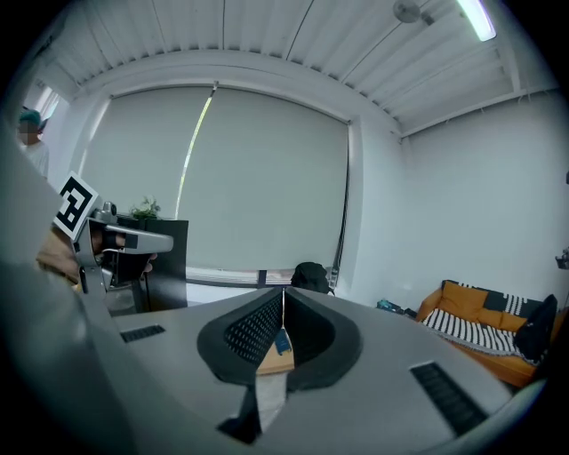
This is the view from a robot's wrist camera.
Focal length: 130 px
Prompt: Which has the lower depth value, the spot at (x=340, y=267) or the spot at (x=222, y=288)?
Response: the spot at (x=222, y=288)

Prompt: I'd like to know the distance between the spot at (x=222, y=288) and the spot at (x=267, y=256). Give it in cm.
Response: about 53 cm

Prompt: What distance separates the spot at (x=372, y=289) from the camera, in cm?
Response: about 139 cm

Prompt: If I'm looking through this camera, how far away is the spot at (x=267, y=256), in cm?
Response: about 124 cm

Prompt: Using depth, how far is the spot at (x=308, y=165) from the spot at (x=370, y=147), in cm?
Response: about 82 cm

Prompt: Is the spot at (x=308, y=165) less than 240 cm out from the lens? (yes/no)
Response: yes

